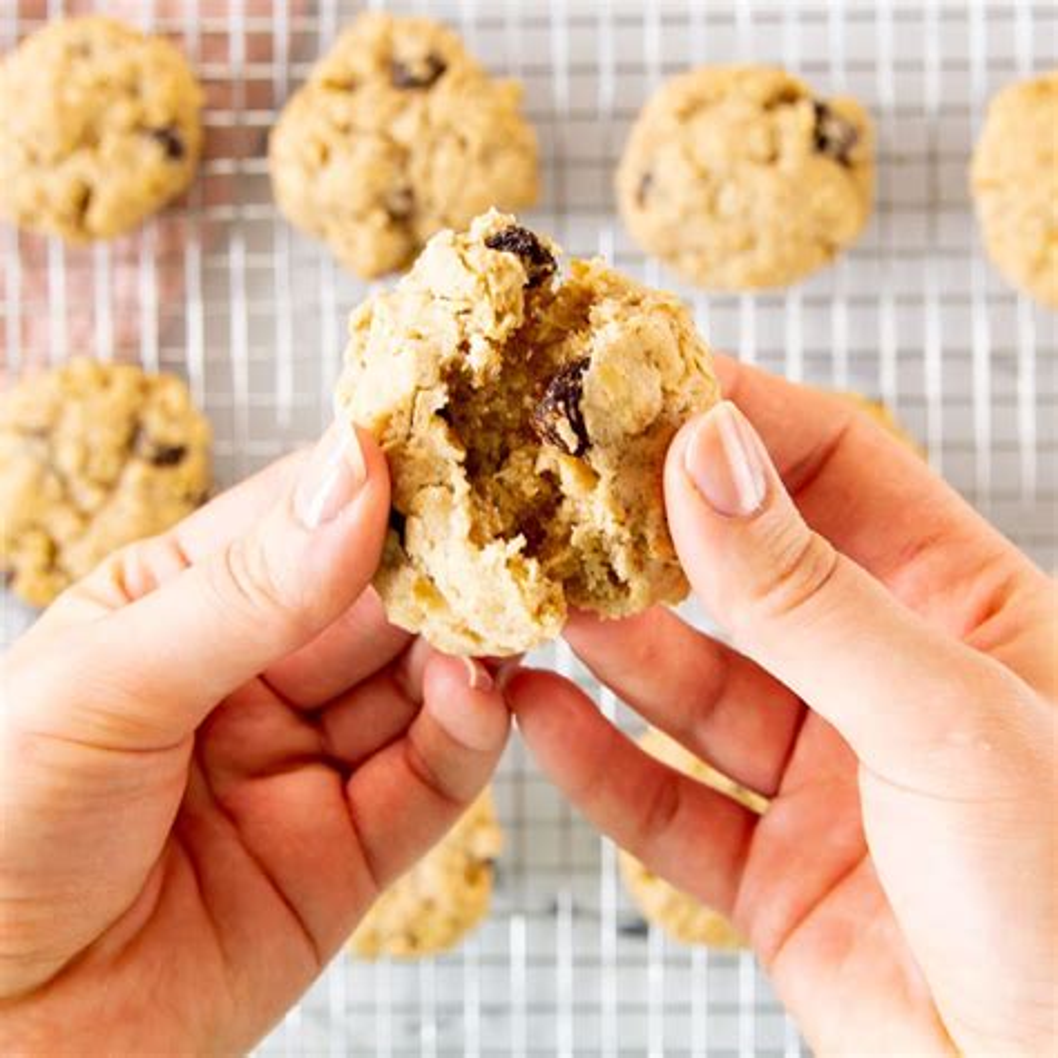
[INFO] the cookie at (x=521, y=436) span across: 0.058 m.
[INFO] the raisin at (x=563, y=411) maximum length: 0.013 m.
[INFO] the raisin at (x=563, y=411) real width: 0.008 m.
